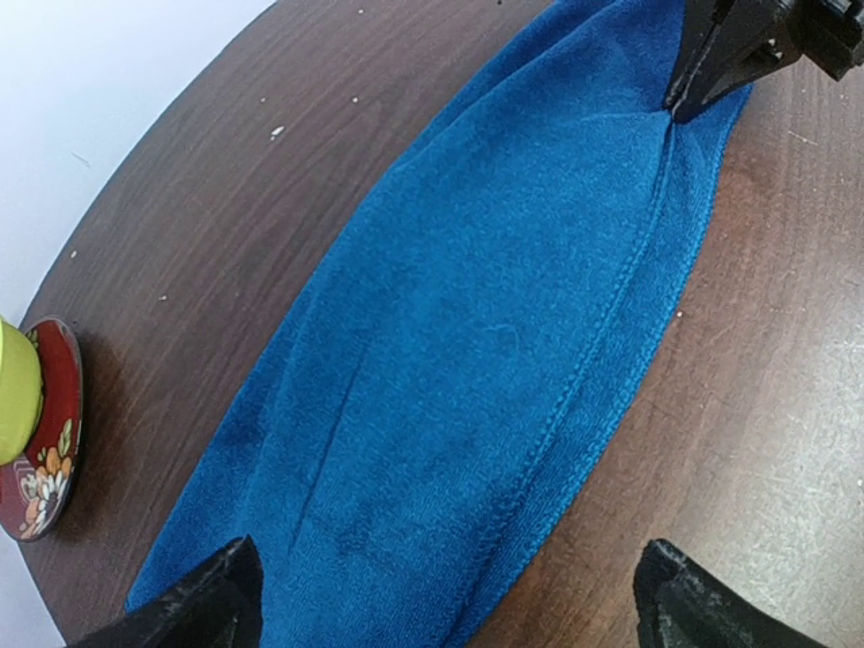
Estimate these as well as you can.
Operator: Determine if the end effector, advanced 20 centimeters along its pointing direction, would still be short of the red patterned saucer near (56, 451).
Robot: no
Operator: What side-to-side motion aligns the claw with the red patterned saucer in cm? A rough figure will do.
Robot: 25 centimeters left
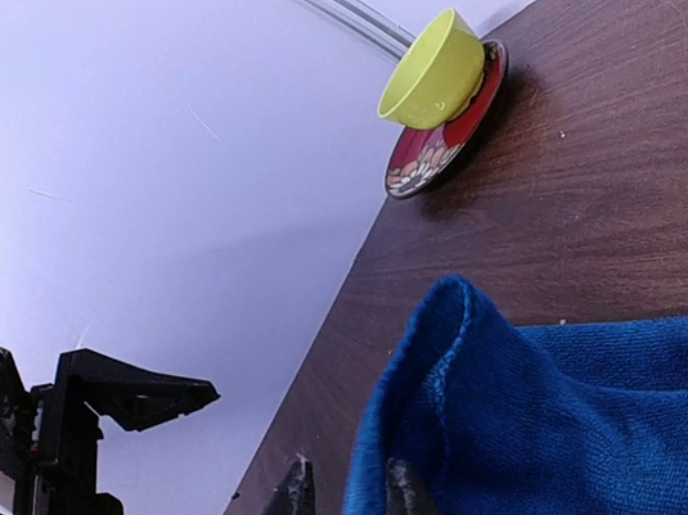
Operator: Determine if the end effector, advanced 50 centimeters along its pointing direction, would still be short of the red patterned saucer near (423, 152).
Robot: no
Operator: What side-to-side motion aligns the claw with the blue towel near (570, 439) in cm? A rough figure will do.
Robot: 7 centimeters right
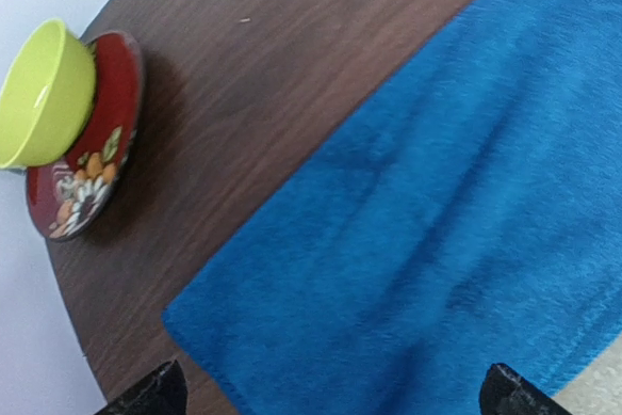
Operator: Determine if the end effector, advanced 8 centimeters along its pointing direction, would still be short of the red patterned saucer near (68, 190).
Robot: yes
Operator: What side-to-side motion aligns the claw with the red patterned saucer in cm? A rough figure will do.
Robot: 19 centimeters left
